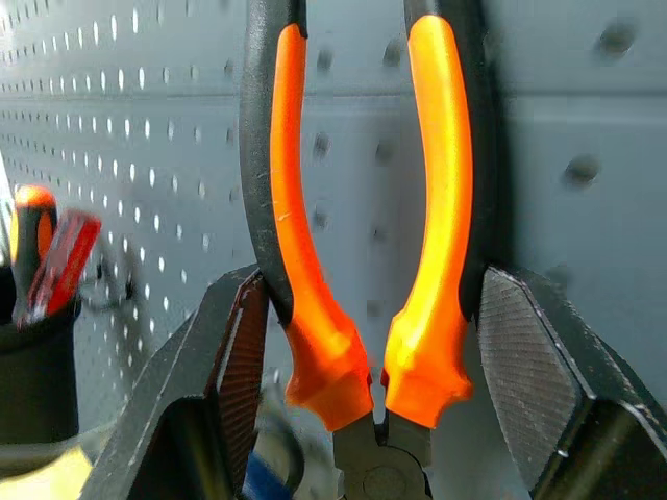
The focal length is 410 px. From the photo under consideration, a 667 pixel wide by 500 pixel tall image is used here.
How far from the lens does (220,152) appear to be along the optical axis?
0.518 feet

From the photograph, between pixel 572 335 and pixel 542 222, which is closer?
pixel 572 335

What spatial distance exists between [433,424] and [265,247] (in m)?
0.05

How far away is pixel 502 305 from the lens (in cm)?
8.0

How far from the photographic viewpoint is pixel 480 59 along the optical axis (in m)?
0.08

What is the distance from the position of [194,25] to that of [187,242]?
0.09 metres

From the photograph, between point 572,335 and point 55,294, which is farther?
point 55,294

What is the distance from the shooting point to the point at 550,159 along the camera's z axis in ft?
0.27

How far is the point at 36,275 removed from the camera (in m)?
0.23

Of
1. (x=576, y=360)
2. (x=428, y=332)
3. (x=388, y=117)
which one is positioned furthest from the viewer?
(x=388, y=117)

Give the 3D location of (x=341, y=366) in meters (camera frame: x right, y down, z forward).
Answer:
(0.003, 0.025, 0.085)

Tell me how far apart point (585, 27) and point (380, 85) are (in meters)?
0.05

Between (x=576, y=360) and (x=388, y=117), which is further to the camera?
(x=388, y=117)

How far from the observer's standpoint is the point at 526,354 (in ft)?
0.23

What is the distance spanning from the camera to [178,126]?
0.573ft

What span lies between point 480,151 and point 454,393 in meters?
0.05

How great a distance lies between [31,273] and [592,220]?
264 millimetres

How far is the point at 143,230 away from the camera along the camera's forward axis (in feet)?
0.71

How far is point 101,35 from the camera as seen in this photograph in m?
0.21

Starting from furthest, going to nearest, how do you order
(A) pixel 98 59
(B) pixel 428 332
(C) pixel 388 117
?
(A) pixel 98 59
(C) pixel 388 117
(B) pixel 428 332

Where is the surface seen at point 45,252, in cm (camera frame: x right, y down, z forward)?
(-16.0, 0.2, 22.6)

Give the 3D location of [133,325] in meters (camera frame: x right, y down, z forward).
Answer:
(-0.122, 0.048, 0.252)

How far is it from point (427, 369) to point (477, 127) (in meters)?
0.05
